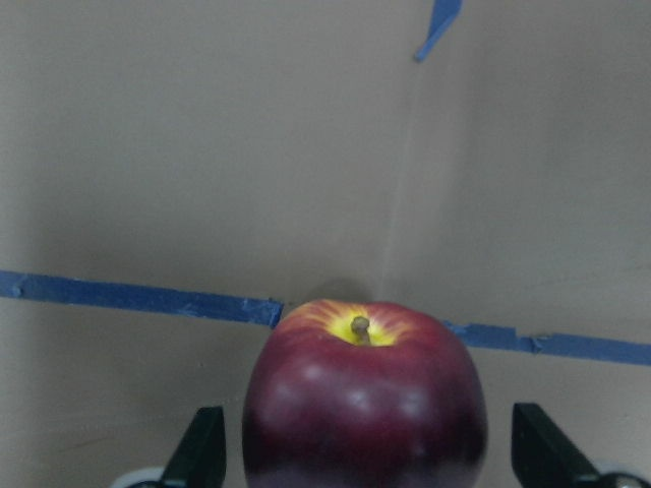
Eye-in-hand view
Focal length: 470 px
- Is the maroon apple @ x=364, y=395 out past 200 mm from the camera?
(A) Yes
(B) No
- (B)
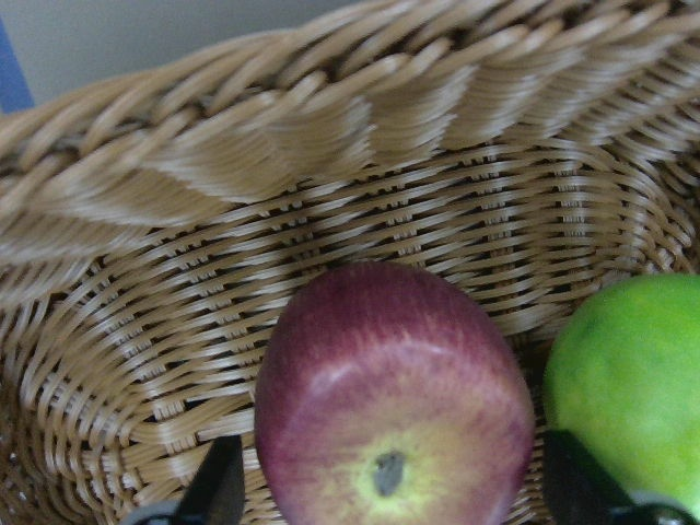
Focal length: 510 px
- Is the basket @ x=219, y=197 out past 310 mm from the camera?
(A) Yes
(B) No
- (B)
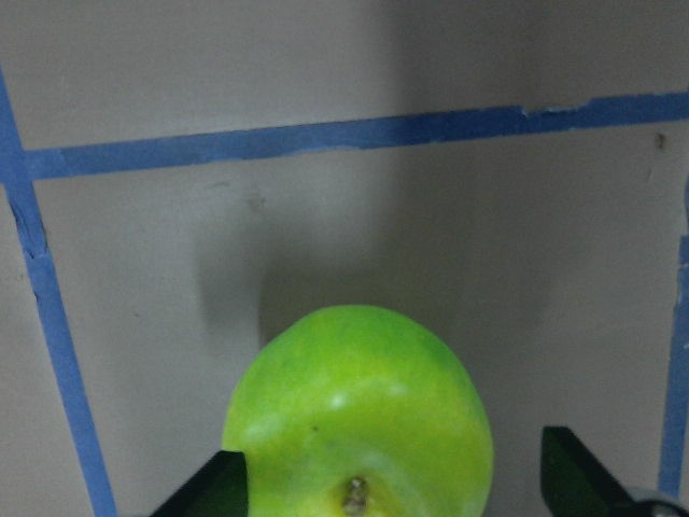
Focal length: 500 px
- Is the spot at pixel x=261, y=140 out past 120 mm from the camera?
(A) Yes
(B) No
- (A)
